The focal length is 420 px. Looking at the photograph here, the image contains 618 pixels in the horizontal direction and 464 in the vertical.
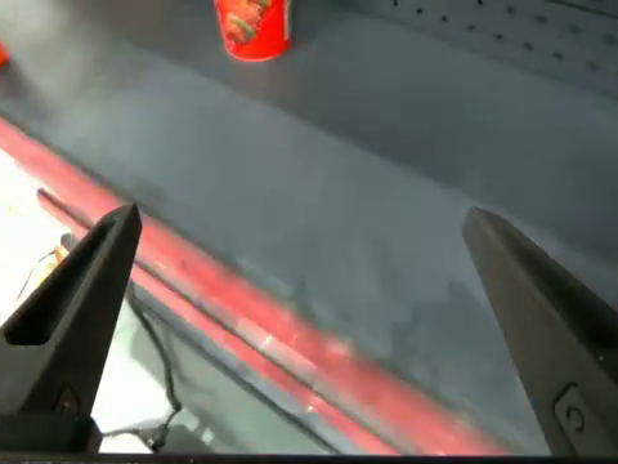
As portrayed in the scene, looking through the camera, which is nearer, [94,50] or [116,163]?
[116,163]

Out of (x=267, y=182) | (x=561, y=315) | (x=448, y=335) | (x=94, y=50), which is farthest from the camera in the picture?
(x=94, y=50)

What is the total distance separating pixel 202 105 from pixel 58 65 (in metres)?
0.174

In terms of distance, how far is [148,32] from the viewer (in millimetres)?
425

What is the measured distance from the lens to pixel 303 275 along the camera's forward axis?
0.298m

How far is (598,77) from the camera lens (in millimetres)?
360

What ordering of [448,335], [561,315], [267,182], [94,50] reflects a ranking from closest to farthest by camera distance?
[561,315], [448,335], [267,182], [94,50]

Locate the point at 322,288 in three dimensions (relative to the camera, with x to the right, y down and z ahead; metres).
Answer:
(0.008, 0.039, 0.293)

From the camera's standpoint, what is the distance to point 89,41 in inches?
16.69

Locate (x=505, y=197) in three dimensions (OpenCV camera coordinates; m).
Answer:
(0.143, -0.025, 0.321)

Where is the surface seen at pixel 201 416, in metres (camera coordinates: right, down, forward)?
(-0.287, 0.491, 1.091)

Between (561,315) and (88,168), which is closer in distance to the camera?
(561,315)

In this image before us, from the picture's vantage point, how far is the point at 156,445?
1.051 metres

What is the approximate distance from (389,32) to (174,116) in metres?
0.217

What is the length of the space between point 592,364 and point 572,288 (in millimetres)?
20

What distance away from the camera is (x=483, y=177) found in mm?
329

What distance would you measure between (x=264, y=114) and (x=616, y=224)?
276 mm

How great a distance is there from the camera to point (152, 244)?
32.8 centimetres

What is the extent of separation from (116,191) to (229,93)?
134 mm

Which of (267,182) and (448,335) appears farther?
(267,182)

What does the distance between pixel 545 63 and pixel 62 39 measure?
470mm

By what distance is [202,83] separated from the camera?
1.267 feet

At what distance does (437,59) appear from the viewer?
0.387 m
